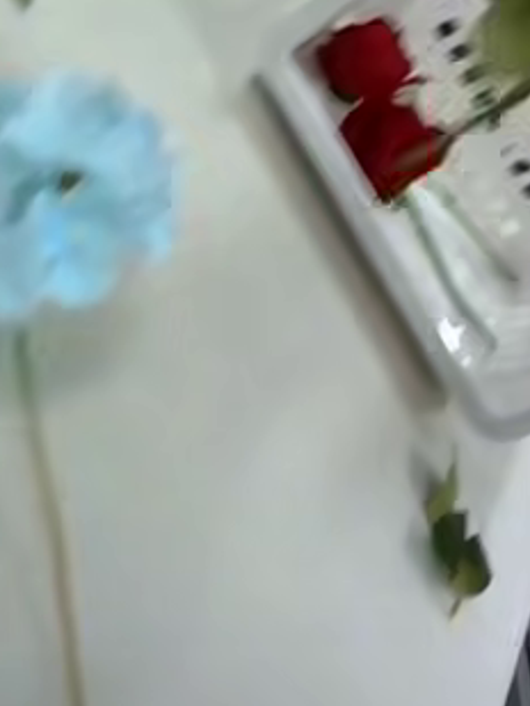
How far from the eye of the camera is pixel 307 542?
0.562 metres

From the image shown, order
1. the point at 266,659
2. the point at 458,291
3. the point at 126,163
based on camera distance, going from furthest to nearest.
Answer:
the point at 458,291 → the point at 266,659 → the point at 126,163

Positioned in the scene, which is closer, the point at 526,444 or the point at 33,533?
the point at 33,533

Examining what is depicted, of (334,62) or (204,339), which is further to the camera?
(334,62)

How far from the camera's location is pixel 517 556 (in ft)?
2.530

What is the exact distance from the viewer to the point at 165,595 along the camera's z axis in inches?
18.13

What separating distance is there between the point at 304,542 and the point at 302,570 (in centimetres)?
1.7

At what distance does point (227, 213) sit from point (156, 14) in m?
0.150

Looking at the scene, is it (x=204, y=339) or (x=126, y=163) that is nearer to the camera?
(x=126, y=163)

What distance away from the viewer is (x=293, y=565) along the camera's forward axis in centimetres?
54.6

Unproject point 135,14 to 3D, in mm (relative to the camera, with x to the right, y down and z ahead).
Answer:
(-86, -227, 574)

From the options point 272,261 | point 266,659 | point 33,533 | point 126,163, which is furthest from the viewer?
point 272,261

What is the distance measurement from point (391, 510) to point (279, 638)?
0.510 feet

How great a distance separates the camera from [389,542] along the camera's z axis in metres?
0.630

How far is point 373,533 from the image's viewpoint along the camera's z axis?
61.9 centimetres

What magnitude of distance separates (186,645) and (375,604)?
0.174 meters

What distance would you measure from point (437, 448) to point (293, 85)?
29.7 centimetres

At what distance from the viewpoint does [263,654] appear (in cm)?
50.5

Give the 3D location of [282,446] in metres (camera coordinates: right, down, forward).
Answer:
(0.009, 0.055, 0.567)

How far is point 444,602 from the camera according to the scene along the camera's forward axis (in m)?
0.663

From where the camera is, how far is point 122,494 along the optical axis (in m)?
0.455

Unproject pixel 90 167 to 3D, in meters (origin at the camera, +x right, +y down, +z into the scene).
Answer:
(-0.064, -0.068, 0.321)

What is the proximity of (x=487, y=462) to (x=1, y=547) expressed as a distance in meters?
0.486
